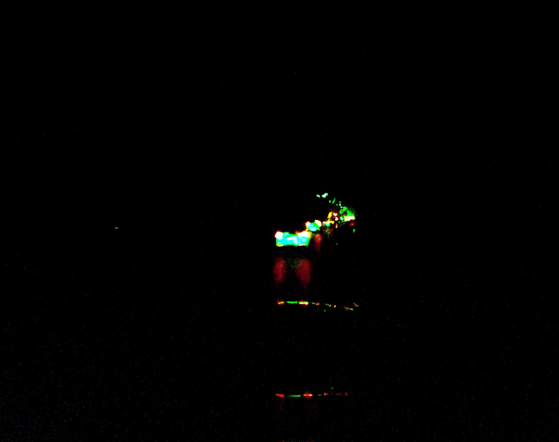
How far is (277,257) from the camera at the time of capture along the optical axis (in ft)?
31.0

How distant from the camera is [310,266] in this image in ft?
23.1

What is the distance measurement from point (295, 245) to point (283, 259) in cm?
171

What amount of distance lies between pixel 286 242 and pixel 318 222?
15852 millimetres

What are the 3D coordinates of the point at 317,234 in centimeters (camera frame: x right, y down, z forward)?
(406, 167, 2485)

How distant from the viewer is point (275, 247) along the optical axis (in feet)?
32.5

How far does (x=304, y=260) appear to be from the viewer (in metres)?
8.05

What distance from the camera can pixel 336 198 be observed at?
59.3 metres

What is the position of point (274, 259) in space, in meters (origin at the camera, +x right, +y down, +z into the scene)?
(-0.38, 1.56, 8.38)

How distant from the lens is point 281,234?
390 inches

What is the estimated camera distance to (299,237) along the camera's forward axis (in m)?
9.84

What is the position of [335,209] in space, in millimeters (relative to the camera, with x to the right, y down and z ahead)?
(14935, -2750, 59537)

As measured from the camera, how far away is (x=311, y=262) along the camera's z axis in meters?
7.66

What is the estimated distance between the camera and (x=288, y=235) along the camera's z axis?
9.86 meters
